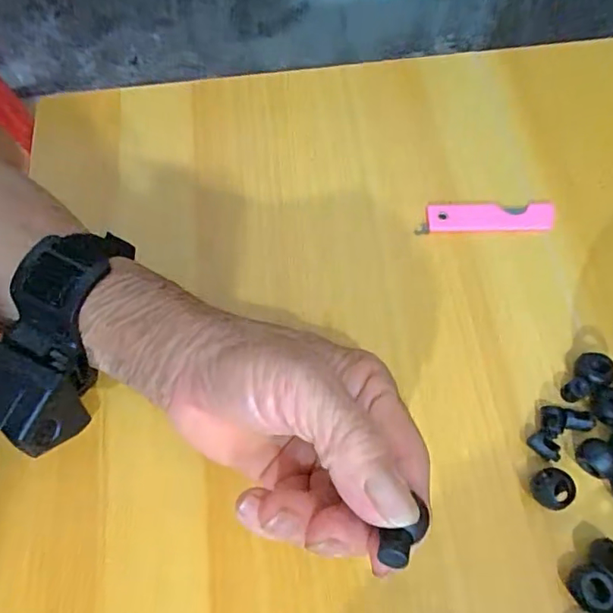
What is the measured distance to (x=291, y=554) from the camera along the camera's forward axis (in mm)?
229

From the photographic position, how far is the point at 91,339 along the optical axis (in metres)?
0.235

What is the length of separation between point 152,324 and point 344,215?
146 millimetres

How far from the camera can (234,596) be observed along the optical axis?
0.226 m

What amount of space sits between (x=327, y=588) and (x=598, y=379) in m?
0.158

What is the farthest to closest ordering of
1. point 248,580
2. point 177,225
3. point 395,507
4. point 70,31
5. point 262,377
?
point 70,31, point 177,225, point 248,580, point 262,377, point 395,507

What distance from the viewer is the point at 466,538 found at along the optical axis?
0.238 metres

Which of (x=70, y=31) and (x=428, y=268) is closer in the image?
(x=428, y=268)

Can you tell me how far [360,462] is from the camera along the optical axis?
0.168m

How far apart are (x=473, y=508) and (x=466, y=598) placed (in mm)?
37

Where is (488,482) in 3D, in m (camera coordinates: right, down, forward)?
(0.085, 0.082, 0.246)

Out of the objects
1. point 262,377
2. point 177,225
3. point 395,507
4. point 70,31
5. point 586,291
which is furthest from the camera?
point 70,31

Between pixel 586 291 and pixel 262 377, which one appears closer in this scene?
pixel 262 377

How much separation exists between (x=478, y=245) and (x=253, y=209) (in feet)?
0.434

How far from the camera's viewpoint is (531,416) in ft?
0.842

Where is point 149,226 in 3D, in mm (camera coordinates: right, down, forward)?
(-94, -48, 316)

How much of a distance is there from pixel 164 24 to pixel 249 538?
97.2cm

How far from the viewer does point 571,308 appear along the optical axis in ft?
0.916

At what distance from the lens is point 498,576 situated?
0.231m

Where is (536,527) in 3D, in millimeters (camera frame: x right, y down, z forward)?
(104, 100, 238)

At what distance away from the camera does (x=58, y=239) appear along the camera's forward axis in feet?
0.794

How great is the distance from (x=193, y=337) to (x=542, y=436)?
0.541 ft

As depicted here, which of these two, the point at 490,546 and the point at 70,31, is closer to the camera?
the point at 490,546
